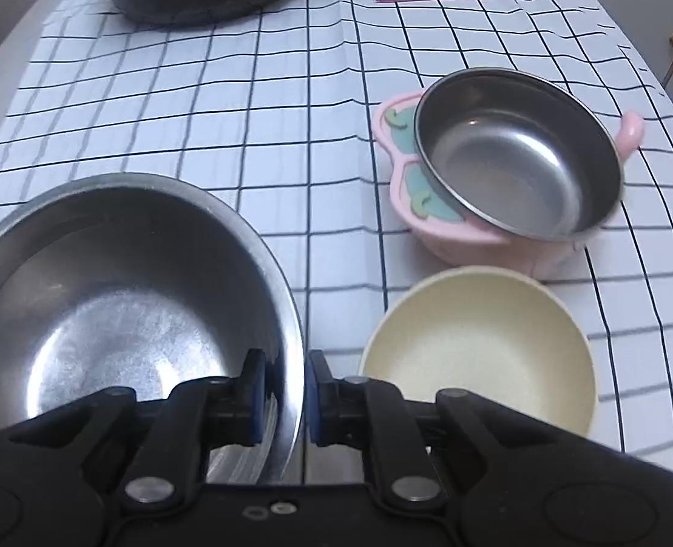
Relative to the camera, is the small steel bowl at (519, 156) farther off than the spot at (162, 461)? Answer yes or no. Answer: yes
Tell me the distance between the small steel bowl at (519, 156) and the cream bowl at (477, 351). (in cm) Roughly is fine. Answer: 12
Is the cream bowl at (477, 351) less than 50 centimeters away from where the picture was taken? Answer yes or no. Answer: yes
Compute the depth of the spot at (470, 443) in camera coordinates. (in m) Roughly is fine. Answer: 0.07
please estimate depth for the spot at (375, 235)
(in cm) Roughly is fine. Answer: 27
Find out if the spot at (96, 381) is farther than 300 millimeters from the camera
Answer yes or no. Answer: no
